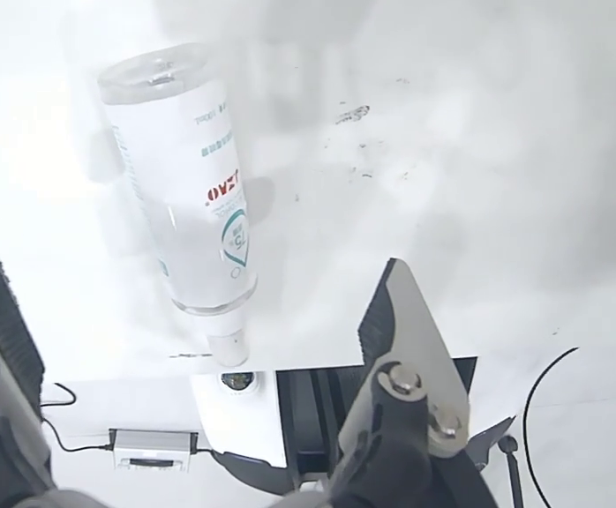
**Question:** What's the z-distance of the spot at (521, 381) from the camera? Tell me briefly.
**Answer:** About 79.4 cm.

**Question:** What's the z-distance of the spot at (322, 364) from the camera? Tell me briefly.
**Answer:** About 25.5 cm.

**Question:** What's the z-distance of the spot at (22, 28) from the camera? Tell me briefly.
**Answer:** About 12.1 cm.

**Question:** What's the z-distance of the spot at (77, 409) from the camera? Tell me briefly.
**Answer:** About 115.7 cm.

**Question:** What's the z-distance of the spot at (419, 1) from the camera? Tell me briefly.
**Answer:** About 15.0 cm.

